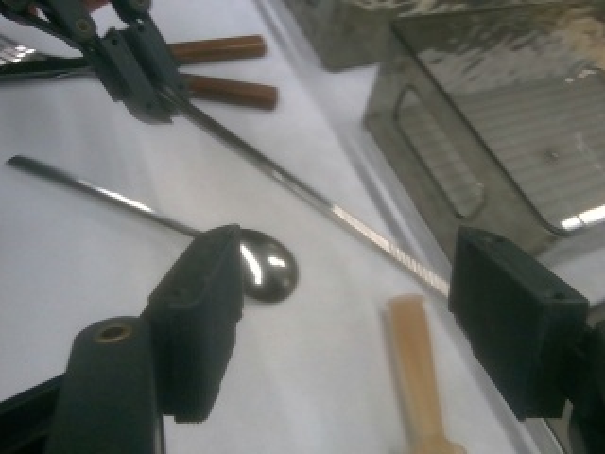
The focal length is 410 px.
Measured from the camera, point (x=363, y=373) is 20.6 cm away.
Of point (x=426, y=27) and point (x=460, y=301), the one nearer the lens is point (x=460, y=301).
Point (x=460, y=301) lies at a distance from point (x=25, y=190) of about 24.1 cm.
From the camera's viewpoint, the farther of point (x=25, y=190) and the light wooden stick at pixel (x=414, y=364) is point (x=25, y=190).
